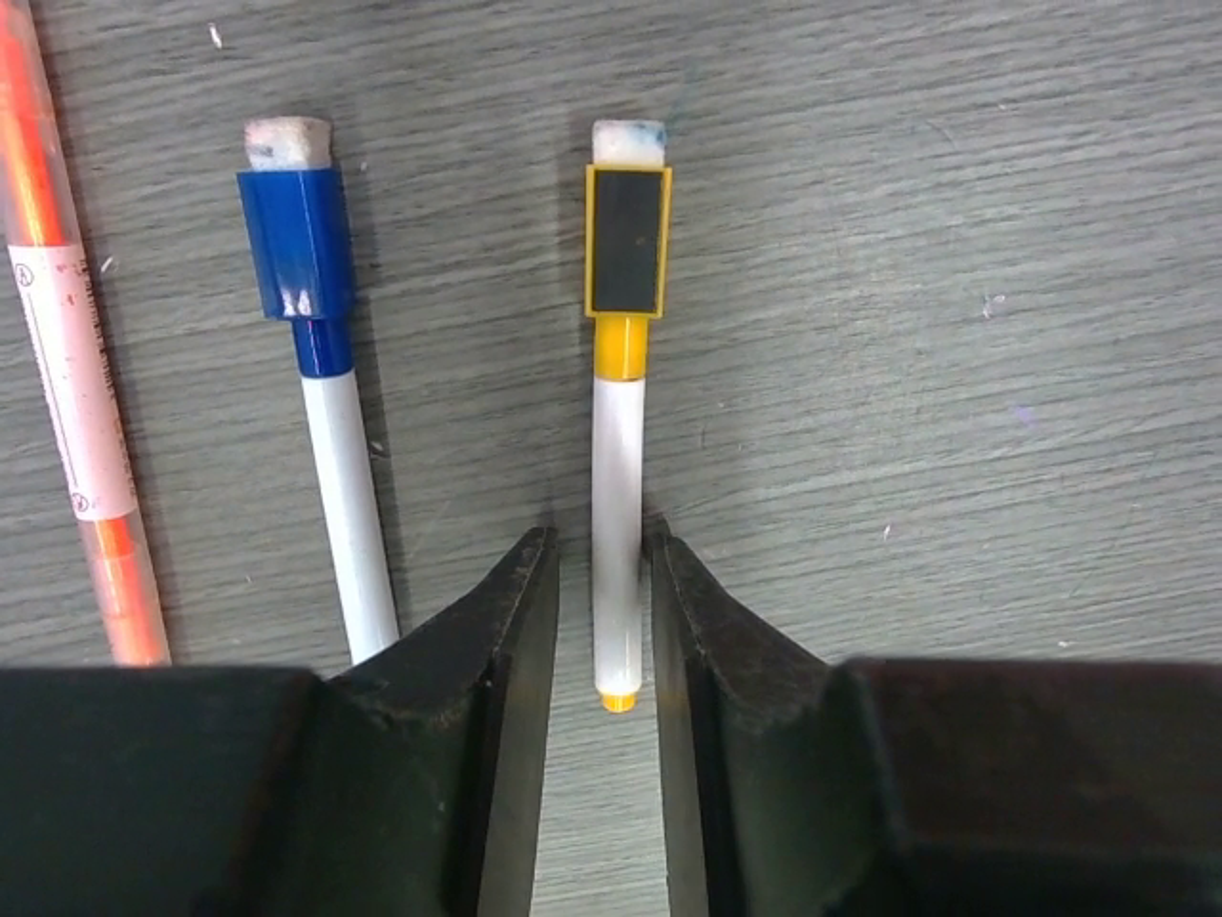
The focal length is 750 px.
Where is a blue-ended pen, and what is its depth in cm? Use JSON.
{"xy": [291, 190], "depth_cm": 11.2}
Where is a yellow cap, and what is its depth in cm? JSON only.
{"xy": [617, 702], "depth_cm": 15.5}
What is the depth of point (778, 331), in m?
0.14
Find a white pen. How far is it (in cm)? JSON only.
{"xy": [631, 176], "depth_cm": 11.4}
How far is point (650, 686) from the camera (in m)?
0.17
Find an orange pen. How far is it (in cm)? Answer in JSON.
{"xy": [41, 214], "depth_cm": 11.7}
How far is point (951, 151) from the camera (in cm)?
12.5
